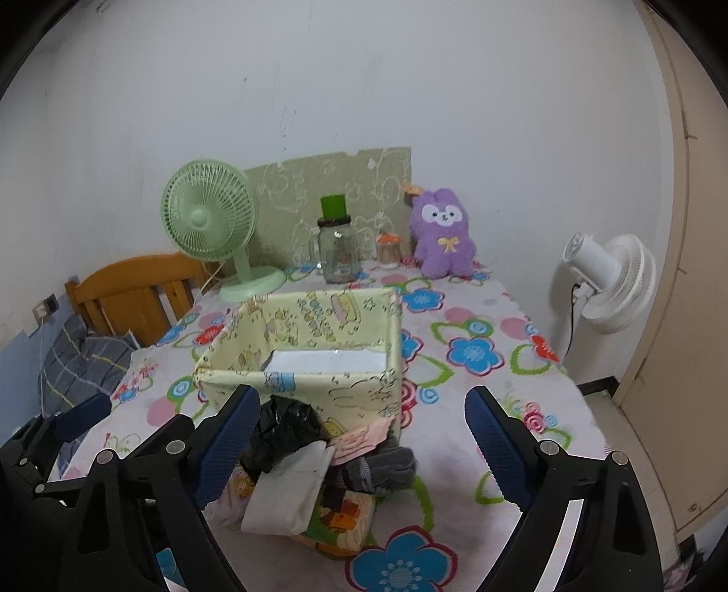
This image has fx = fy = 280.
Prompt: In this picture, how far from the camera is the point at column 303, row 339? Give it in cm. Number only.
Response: 37.6

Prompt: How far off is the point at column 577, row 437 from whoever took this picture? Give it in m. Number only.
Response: 0.211

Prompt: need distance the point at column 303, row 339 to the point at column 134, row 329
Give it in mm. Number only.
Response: 936

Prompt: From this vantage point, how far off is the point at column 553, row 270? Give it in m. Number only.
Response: 0.704

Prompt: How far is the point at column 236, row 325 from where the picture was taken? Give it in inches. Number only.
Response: 12.3

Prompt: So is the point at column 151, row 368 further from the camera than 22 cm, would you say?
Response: Yes.

